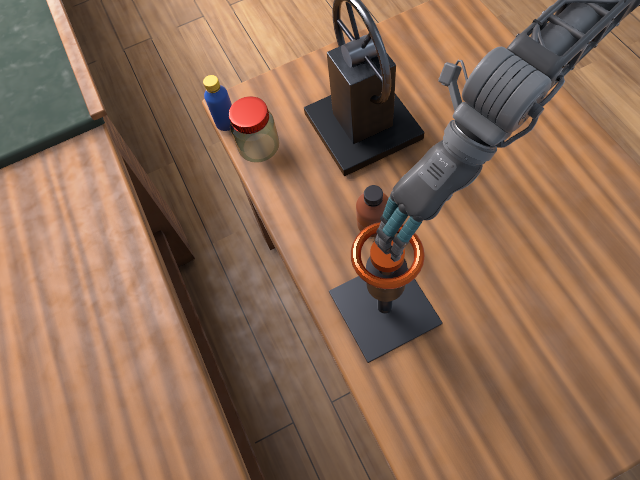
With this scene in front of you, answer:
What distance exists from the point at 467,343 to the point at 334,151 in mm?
487

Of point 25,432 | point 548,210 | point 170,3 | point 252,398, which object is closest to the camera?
point 25,432

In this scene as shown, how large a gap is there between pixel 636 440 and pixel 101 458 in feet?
3.009

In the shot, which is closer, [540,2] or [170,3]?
[540,2]

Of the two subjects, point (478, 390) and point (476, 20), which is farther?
point (476, 20)

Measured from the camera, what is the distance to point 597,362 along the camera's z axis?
96.3 cm

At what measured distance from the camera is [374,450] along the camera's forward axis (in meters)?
1.603

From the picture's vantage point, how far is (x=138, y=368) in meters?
1.033

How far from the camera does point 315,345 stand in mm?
1758

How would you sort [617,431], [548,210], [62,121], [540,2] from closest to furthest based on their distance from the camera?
[617,431], [548,210], [62,121], [540,2]

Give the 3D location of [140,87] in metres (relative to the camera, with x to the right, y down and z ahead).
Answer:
(-0.766, -0.651, 2.321)

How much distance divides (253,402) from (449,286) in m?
0.894

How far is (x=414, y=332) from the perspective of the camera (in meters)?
1.010

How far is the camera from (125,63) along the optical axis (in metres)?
2.392

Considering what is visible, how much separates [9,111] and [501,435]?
4.254 feet

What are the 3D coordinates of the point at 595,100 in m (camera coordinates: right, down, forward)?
(1.056, -0.535, 2.084)

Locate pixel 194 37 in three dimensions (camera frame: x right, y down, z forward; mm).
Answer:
(-560, -903, 2425)

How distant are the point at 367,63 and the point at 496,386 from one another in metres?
0.631

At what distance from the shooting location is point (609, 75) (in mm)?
2131

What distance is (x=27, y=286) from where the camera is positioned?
3.712 ft

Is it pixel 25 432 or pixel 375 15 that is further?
pixel 375 15

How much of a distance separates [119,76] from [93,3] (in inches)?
20.27

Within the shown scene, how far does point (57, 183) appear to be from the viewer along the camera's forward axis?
1242mm
